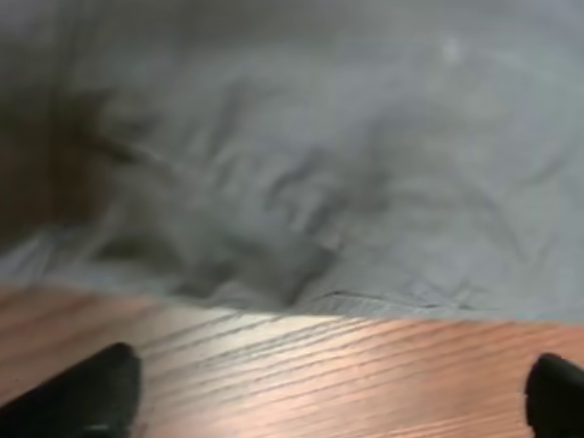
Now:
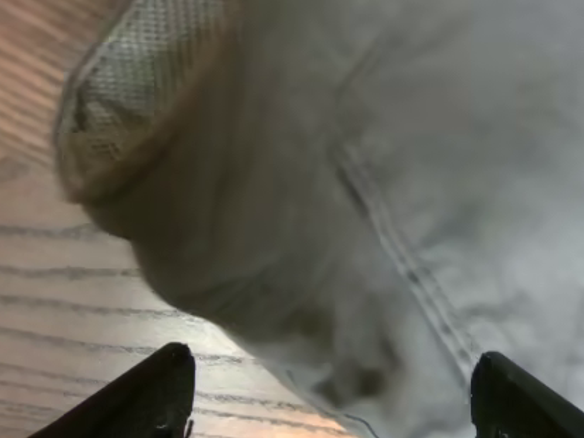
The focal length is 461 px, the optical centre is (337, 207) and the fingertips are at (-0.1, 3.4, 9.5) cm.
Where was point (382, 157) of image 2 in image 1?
[129, 118]
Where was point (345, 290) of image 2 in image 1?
[171, 217]
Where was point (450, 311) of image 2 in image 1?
[260, 193]
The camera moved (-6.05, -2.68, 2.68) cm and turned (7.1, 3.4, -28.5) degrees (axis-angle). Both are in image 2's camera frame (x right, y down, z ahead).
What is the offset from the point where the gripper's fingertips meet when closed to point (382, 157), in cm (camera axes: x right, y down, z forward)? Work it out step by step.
Match in image 1: (129, 118)
Lens distortion: small
Corrected for the turn = (129, 118) rotated by (-7.1, -3.4, 28.5) degrees = (157, 78)
Parallax in x = 157 - 382 = -225 px
Pixels from centre = 157 - 337 = -180 px
Depth = (focal length × move right - pixels from centre × move ahead) / parallax = (461 × (-6.05) - (-180) × 2.68) / (-225) = (-2789.05 - (-482.4)) / (-225) = -2306.65 / (-225) = 10.3 cm
Right of the camera = (x - centre x) × depth / focal length = (382 - 337) × 10.3 / 461 = 1.0 cm
Down from the camera = (y - centre y) × depth / focal length = (157 - 207) × 10.3 / 461 = -1.1 cm
From the fingertips = (right, down, depth) - fingertips = (1.0, -1.1, 10.3) - (-0.1, 3.4, 9.5) = (1.1, -4.5, 0.8) cm
If I closed now, would that point be between the fingertips? no
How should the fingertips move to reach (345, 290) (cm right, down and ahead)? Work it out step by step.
Match in image 1: (171, 217)
Lens distortion: small
Corrected for the turn = (171, 217) rotated by (-7.1, -3.4, 28.5) degrees = (142, 184)
Parallax in x = 142 - 345 = -203 px
Pixels from centre = 142 - 337 = -195 px
Depth = (focal length × move right - pixels from centre × move ahead) / parallax = (461 × (-6.05) - (-195) × 2.68) / (-203) = (-2789.05 - (-522.6)) / (-203) = -2266.45 / (-203) = 11.2 cm
Right of the camera = (x - centre x) × depth / focal length = (345 - 337) × 11.2 / 461 = 0.2 cm
Down from the camera = (y - centre y) × depth / focal length = (290 - 207) × 11.2 / 461 = 2.0 cm
From the fingertips = (right, down, depth) - fingertips = (0.2, 2.0, 11.2) - (-0.1, 3.4, 9.5) = (0.3, -1.4, 1.7) cm
If I closed now, would that point be between the fingertips? no
